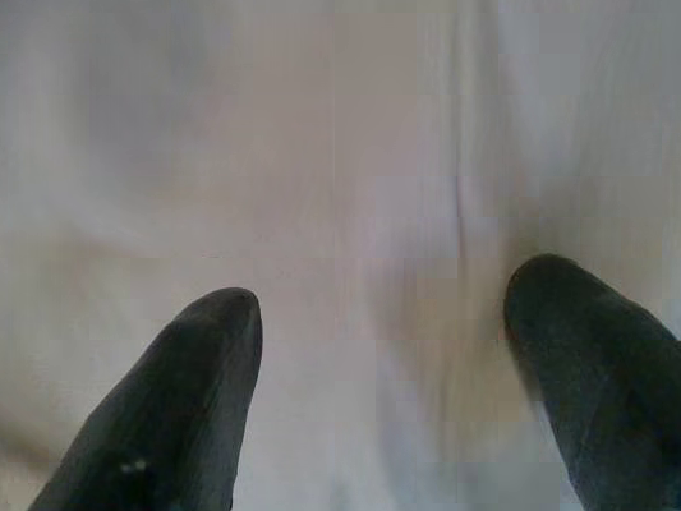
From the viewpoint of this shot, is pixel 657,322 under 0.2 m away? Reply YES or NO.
YES.

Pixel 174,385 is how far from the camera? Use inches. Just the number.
2.5

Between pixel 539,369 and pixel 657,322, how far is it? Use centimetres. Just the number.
2.5

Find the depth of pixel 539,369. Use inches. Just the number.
3.7

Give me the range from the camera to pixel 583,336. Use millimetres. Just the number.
78

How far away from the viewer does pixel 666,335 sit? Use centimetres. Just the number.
7.0

